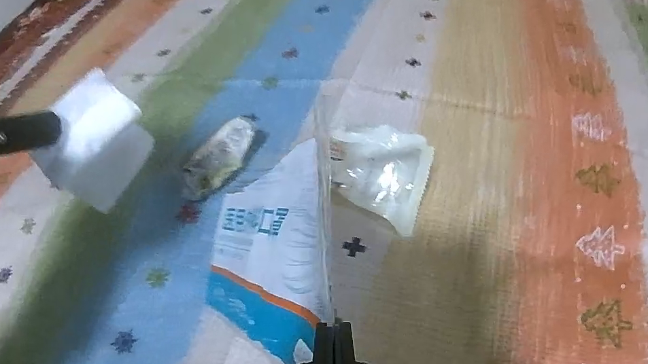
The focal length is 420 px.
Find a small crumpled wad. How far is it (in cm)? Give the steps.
Location: (220, 160)
Edges: (203, 142), (235, 175)
Span in the image = sqrt((235 - 203)^2 + (175 - 142)^2) = 46 px
Actual span: about 3.9 cm
Depth = focal length * actual span / span in the image = 420 * 3.9 / 46 = 35.6 cm
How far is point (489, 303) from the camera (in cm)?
26.5
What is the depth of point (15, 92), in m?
0.55
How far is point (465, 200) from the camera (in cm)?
31.3
